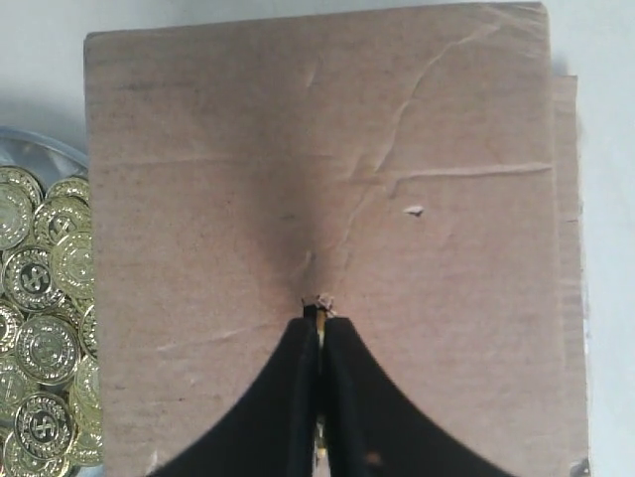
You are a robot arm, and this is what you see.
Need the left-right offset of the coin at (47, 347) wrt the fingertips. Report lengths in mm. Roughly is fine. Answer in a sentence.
The arm's lateral step to align the jaws with the coin at (47, 347) is 132mm left.
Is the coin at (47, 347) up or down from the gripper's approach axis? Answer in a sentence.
To aim directly at the coin at (47, 347), the end effector must shift, in its own frame, down.
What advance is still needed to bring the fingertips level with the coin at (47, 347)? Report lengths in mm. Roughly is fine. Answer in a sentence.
The axial distance from the jaws to the coin at (47, 347) is 106mm.
